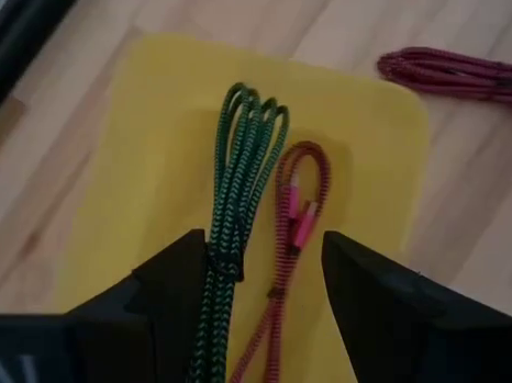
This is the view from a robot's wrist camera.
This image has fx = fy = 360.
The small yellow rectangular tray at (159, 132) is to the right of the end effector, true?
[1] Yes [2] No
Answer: [2]
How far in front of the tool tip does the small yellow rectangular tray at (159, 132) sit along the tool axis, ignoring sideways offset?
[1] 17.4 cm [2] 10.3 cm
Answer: [2]
